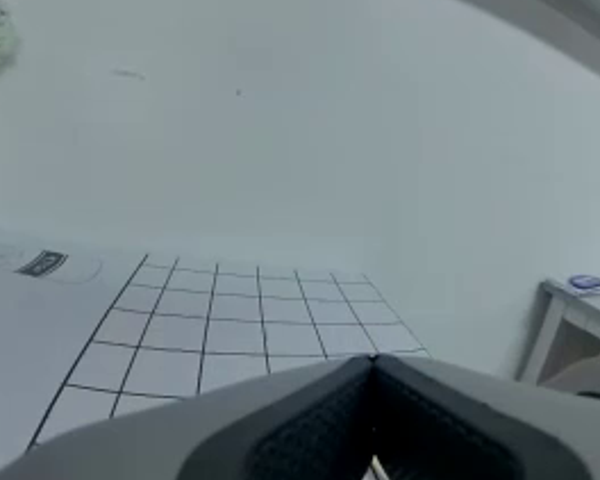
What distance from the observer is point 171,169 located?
1.786 feet

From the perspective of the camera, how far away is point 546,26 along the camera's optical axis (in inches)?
21.05

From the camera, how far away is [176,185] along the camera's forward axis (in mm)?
553

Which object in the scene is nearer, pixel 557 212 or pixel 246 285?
pixel 246 285

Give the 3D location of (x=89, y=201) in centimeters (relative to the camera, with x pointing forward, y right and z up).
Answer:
(53.9, -34.5, 5.5)

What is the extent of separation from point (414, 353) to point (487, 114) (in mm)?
489

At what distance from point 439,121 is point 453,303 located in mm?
408

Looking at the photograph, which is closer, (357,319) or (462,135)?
(357,319)

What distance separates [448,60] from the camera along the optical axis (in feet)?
1.772

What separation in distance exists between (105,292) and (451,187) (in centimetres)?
60.5

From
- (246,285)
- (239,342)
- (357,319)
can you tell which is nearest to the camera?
(239,342)

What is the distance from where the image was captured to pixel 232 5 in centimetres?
47.1

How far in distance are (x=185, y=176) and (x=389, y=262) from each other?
15.88 inches

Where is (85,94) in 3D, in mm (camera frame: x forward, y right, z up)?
(485, -345, 213)

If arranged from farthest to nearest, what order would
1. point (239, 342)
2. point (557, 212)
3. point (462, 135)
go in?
1. point (557, 212)
2. point (462, 135)
3. point (239, 342)

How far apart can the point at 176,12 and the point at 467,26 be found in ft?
1.704

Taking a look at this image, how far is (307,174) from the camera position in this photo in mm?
578

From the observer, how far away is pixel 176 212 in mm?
567

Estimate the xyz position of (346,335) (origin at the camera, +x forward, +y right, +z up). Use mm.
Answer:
(439, 57, -124)

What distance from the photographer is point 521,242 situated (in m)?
0.702

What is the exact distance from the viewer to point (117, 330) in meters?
0.367

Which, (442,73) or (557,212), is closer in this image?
(442,73)

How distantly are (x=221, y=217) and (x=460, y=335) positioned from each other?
1.977 feet
